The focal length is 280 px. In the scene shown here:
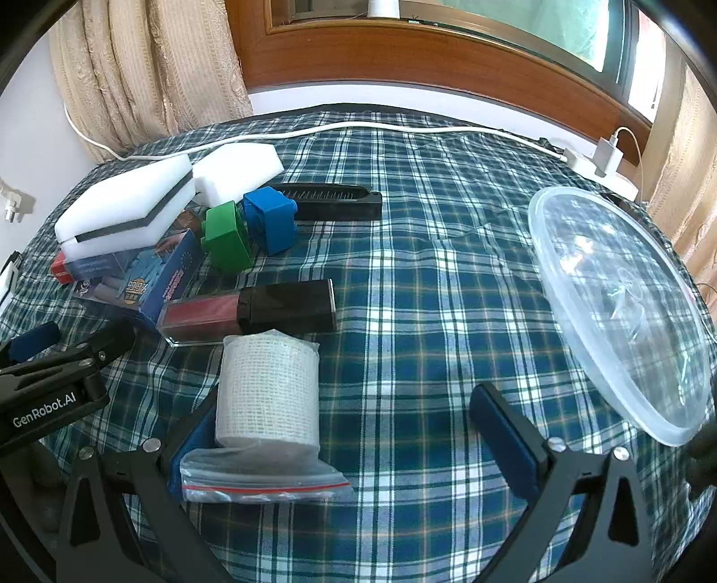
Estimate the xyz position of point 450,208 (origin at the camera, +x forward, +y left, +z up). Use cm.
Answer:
(19.4, -7.5, 7.6)

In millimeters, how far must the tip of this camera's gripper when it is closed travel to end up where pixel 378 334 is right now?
26

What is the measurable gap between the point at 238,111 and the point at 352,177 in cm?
32.9

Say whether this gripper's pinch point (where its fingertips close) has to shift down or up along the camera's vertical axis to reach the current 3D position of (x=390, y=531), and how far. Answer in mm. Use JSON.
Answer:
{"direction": "down", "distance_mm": 50}

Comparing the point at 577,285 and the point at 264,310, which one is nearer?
the point at 264,310

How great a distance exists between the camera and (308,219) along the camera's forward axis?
18.2 cm

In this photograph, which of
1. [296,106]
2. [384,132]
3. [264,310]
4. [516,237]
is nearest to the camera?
[264,310]

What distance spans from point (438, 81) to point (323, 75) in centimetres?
18.7

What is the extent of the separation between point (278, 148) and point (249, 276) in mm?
193

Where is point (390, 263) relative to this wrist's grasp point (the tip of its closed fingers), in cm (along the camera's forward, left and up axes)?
(2.7, -2.0, 6.1)

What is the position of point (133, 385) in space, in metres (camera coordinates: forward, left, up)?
(0.111, 0.120, -0.043)

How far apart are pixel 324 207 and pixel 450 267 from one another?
0.297 ft

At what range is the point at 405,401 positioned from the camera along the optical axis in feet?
0.368

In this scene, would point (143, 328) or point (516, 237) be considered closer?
point (143, 328)

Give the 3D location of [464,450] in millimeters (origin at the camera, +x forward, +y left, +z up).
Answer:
(98, -47, -61)

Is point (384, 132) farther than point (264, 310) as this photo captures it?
Yes

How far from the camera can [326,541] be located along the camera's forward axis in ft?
0.253

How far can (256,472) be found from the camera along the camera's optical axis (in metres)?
0.074

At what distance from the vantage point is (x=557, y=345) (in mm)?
124

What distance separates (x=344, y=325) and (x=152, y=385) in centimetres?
10.8

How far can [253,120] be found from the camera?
355 millimetres

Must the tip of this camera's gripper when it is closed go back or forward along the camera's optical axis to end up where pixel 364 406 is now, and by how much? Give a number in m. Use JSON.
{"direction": "back", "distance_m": 0.018}

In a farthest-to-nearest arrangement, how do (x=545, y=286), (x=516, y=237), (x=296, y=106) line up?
(x=296, y=106) → (x=516, y=237) → (x=545, y=286)

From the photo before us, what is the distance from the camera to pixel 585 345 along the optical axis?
90 millimetres

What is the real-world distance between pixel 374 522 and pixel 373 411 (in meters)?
0.048

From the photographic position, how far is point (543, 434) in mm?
98

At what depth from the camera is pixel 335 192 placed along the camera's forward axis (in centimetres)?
18.2
